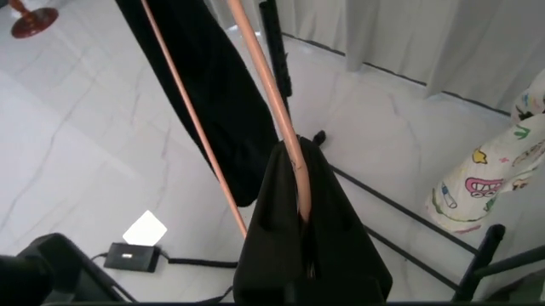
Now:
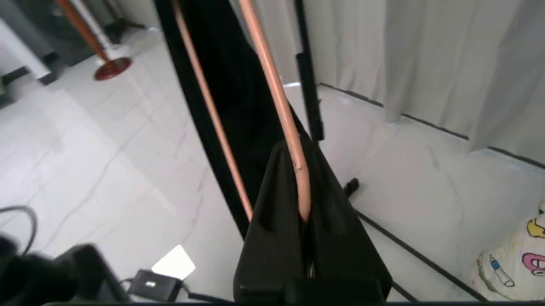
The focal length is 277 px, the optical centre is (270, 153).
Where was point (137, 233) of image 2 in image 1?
[102, 207]
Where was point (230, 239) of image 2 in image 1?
[204, 202]
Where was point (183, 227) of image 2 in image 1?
[152, 195]
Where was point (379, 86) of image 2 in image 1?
[340, 36]
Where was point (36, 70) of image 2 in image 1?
out of view
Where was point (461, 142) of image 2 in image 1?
[420, 88]
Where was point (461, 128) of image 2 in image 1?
[420, 75]
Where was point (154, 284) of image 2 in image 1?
[131, 255]
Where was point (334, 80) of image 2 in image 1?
[294, 29]
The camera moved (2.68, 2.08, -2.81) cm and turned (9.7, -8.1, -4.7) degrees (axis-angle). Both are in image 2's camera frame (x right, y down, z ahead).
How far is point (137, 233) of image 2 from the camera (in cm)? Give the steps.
Match in image 1: (102, 207)
Lens distortion: small
With the camera's turn undone = (102, 207) rotated by (-9.7, 8.1, 4.7) degrees = (140, 240)
Parallax in y = 240 - 233 = 7 px, too small to triangulate
Depth by eye ≈ 137.0 cm
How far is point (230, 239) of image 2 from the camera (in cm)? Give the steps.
Match in image 1: (204, 202)
Lens distortion: small
With the camera's turn undone = (204, 202) rotated by (-9.7, 8.1, 4.7) degrees = (237, 246)
Parallax in x = 237 - 230 = 7 px, too small to triangulate
Depth by eye ≈ 122.9 cm
